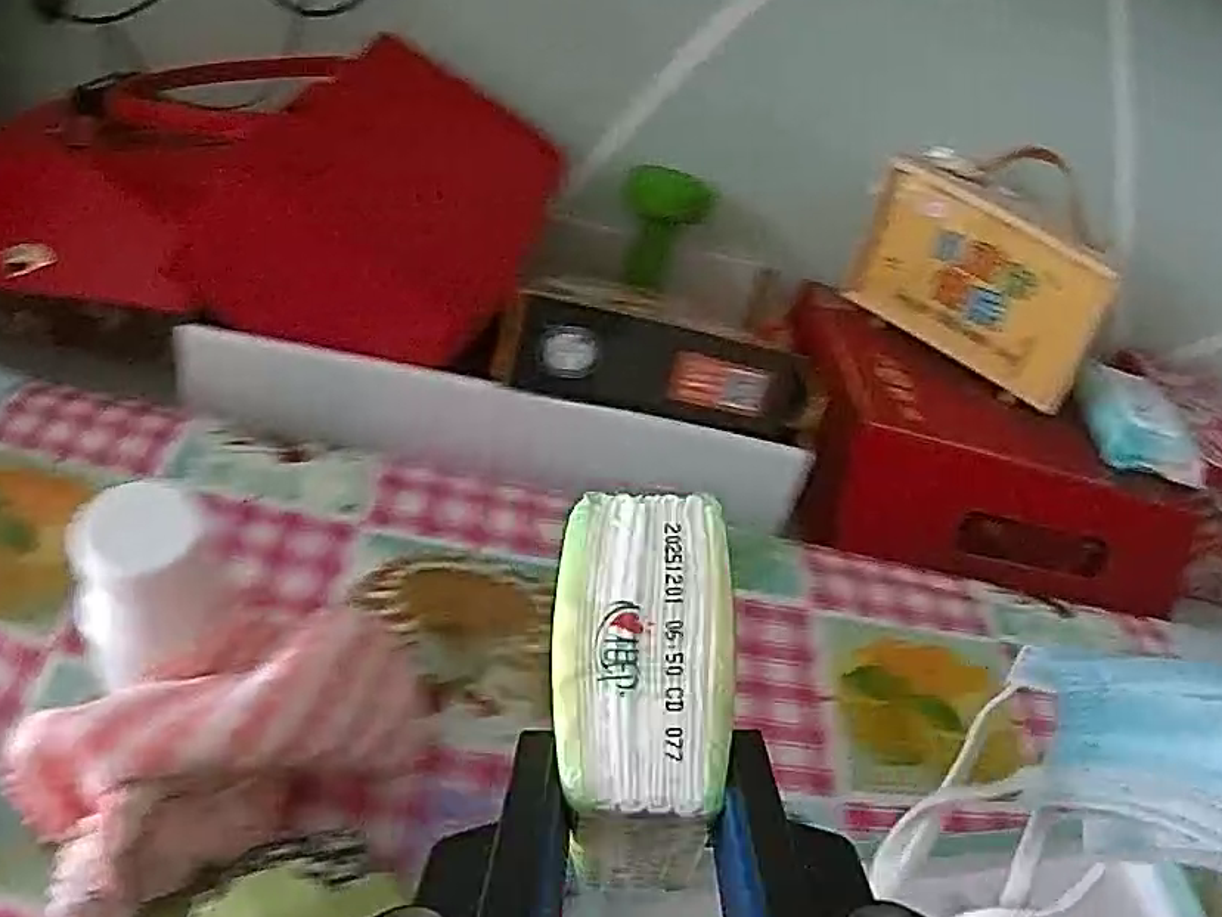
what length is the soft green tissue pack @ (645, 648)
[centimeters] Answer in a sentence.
I'd put the soft green tissue pack @ (645, 648) at 5.3 cm.
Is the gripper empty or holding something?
Holding something
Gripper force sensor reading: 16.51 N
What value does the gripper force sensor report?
The gripper force sensor reports 16.51 N.
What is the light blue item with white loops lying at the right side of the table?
A disposable face mask
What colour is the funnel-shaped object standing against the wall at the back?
It is green.
